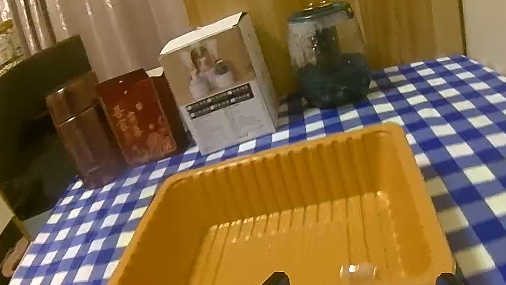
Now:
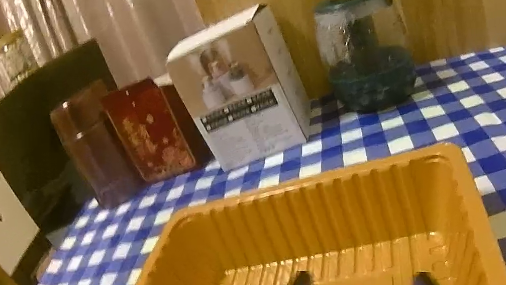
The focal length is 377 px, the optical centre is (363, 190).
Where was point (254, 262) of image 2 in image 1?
[234, 218]
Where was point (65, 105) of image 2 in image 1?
[60, 90]
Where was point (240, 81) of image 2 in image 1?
[224, 76]
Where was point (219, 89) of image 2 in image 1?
[204, 82]
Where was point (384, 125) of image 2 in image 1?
[341, 118]
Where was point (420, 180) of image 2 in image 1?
[369, 150]
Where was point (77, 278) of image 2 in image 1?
[65, 246]
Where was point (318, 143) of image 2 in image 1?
[286, 132]
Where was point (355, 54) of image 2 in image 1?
[320, 57]
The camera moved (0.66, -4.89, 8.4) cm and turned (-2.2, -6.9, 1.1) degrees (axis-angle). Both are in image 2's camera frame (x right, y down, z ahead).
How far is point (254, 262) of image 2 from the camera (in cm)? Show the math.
In image 1: (234, 218)
Lens distortion: too large to triangulate
Estimated depth: about 33.6 cm
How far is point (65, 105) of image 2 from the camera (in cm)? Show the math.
In image 1: (60, 90)
Lens distortion: too large to triangulate
Estimated depth: about 44.0 cm
